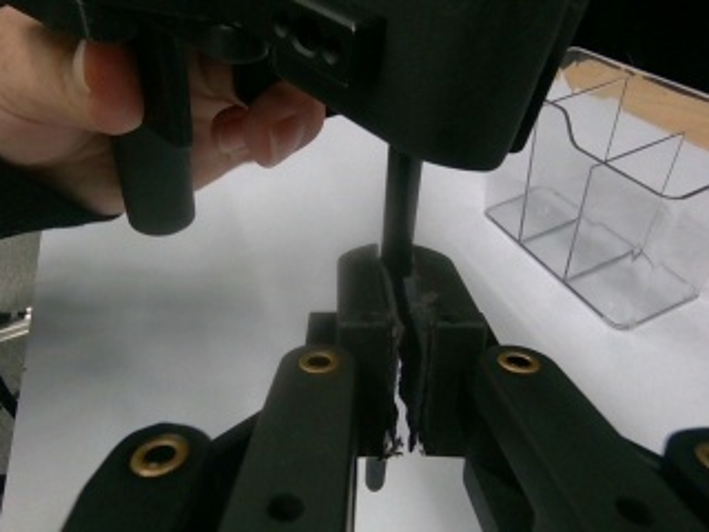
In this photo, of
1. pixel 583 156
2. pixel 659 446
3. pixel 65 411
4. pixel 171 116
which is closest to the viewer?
pixel 171 116

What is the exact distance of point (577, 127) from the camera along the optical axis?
28.2cm

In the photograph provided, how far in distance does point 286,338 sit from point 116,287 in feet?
0.462

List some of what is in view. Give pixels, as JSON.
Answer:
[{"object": "smooth dark shaft", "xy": [402, 209]}]

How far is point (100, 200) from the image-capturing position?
0.179m

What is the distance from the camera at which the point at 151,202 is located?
16.6 cm

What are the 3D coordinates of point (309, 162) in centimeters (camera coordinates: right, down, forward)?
(-4.0, -9.0, 42.2)

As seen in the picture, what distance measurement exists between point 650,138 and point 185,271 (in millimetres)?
298

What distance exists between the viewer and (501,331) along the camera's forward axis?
0.267m

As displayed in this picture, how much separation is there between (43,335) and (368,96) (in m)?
0.319

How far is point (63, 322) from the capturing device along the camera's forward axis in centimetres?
31.3

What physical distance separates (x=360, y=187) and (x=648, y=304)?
0.217m

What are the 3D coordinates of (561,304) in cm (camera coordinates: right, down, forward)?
(11.7, 2.2, 27.6)

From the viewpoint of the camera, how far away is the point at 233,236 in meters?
0.359

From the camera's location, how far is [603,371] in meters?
0.242

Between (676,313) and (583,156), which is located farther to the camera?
(676,313)

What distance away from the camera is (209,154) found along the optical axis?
0.576ft

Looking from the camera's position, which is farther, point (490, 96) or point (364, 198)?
point (364, 198)
